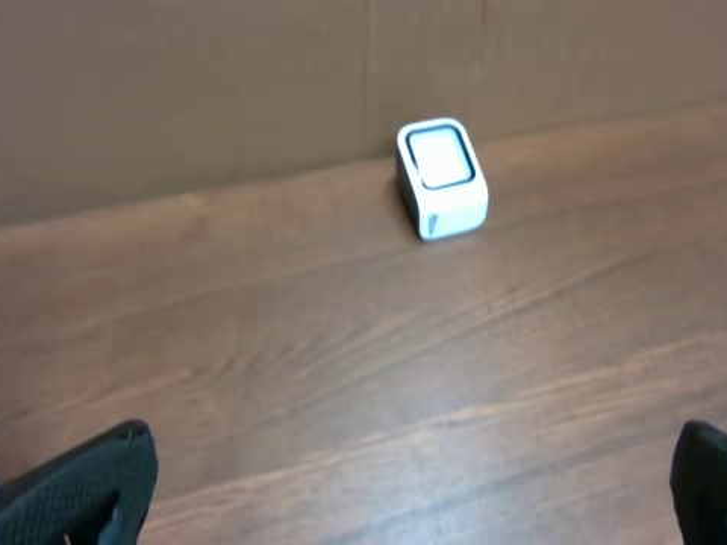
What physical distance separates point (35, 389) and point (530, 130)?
704 millimetres

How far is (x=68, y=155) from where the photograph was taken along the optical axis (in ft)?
1.985

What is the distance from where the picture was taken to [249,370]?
51.5 cm

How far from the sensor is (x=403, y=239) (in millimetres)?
612

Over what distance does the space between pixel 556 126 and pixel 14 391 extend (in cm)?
76.4

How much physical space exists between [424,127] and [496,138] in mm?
179

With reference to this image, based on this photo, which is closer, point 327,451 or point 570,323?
point 327,451

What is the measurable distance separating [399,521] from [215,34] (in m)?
0.514

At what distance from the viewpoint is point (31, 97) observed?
21.42 inches

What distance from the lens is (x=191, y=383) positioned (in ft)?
1.666

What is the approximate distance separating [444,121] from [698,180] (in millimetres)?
394

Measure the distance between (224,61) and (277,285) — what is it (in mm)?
254

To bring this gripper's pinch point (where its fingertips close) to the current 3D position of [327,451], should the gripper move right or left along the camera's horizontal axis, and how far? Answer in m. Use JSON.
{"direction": "left", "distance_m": 0.040}

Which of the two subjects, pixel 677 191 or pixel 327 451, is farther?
pixel 677 191

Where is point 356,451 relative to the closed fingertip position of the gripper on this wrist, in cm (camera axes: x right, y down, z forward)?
(-1.3, 13.4, 36.8)

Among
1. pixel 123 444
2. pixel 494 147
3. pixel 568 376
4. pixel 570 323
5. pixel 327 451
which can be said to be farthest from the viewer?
pixel 494 147

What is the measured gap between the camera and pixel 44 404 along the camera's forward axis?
498 millimetres

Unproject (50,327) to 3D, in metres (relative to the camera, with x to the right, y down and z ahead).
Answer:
(-0.331, 0.059, 0.549)

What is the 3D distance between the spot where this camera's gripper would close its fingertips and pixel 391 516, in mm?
381

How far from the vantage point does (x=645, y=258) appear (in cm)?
59.0

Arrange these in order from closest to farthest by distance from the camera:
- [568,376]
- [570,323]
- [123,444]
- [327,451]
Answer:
1. [123,444]
2. [327,451]
3. [568,376]
4. [570,323]

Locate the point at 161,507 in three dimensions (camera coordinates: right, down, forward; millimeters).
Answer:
(-175, 205, 440)

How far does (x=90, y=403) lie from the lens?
0.498 meters

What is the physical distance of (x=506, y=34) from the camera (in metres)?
0.600

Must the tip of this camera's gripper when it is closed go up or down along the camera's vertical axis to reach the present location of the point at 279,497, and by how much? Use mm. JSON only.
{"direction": "down", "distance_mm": 166}

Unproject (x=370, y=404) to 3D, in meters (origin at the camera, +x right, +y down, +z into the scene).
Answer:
(0.008, 0.132, 0.489)
